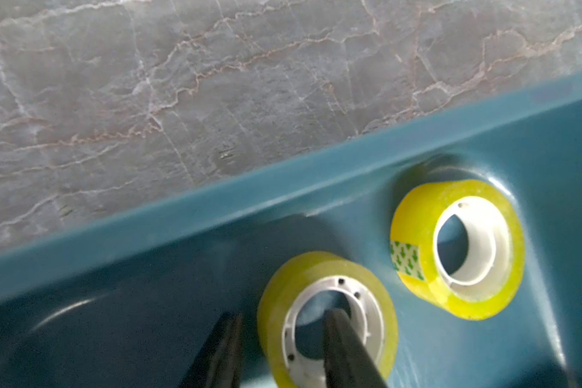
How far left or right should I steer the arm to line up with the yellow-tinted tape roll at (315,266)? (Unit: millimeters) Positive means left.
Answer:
-13
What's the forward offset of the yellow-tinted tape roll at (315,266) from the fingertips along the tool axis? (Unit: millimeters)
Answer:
9
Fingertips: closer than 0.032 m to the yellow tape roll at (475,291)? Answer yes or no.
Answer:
no
